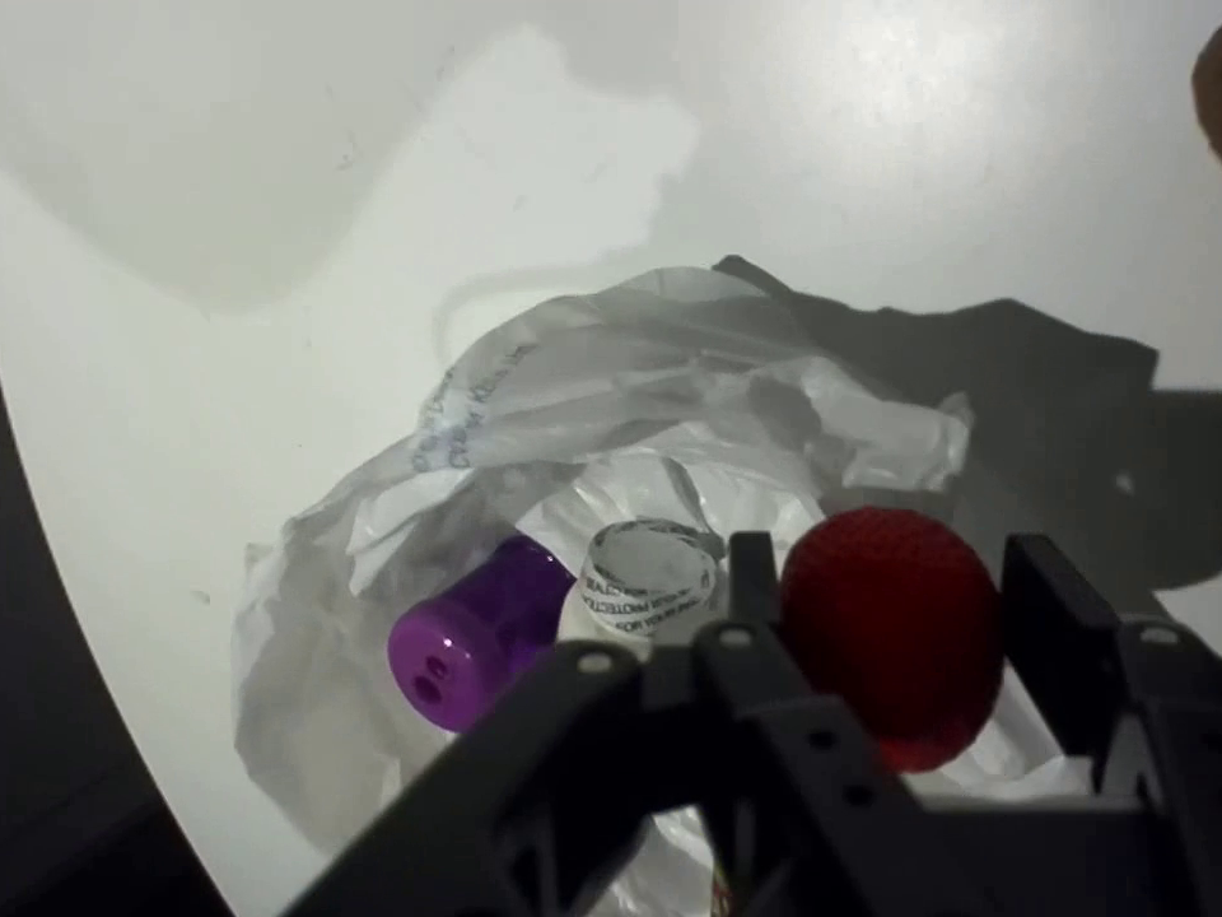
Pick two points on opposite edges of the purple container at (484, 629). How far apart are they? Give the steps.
Physical span: about 6.4 cm
Edge pixels: (408, 699), (550, 555)
Span in pixels = sqrt((550 - 408)^2 + (699 - 555)^2) = 202 px
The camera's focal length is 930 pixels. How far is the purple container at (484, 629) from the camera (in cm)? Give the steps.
Depth = focal length * physical span / span in pixels = 930 * 6.4 / 202 = 29.5 cm
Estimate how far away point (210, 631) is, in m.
0.496
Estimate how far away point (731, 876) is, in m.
0.111
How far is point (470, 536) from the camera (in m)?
0.314
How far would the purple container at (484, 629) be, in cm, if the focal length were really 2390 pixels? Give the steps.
Depth = focal length * physical span / span in pixels = 2390 * 6.4 / 202 = 75.7 cm
